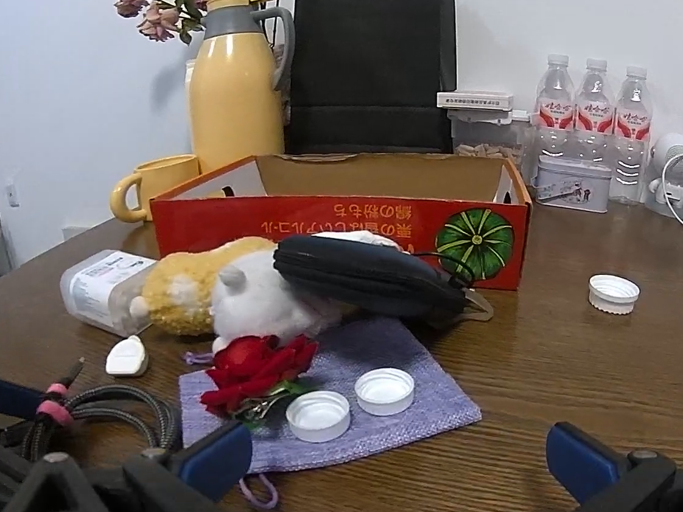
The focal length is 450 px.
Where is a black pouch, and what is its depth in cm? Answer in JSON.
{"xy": [388, 281], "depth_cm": 20.0}
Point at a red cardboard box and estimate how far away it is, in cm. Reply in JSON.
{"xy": [465, 210], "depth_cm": 31.7}
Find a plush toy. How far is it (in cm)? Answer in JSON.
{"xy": [175, 300], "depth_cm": 25.0}
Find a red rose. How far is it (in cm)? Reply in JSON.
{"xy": [249, 366], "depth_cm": 18.8}
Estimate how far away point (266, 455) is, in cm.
18.4
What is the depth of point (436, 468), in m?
0.190
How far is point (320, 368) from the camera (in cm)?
24.5
